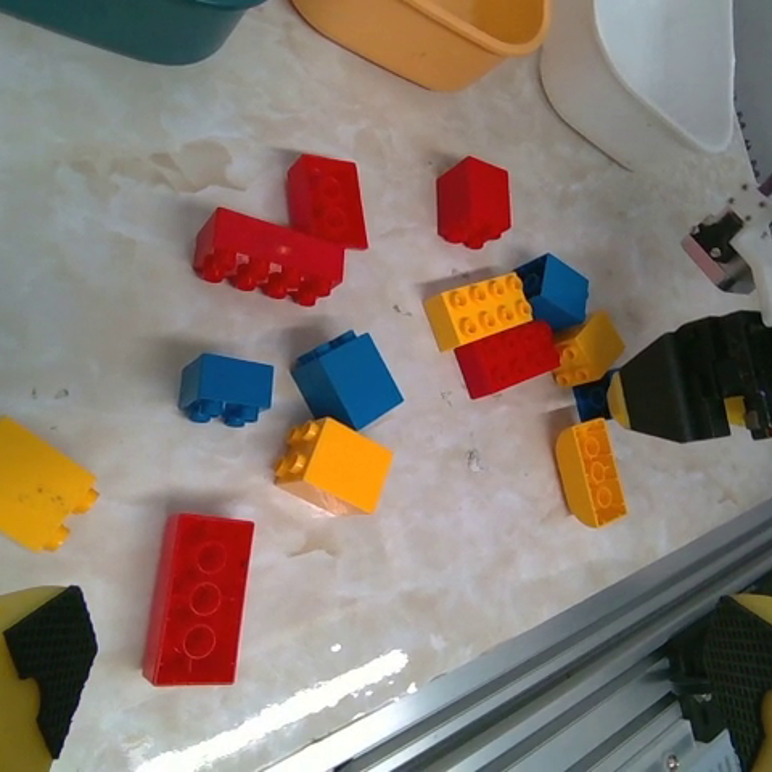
Query: Would the left-right distance between the blue brick near 346,385 and the yellow brick near 13,481 start shrinking if the blue brick near 346,385 rolled toward the left of the picture? Answer in JSON.
Result: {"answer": "yes"}
Query: If a scanner moves across this frame left to right, which of the blue brick near 346,385 or the yellow brick near 13,481 gets scanned earlier? Answer in JSON.
Result: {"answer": "the yellow brick"}
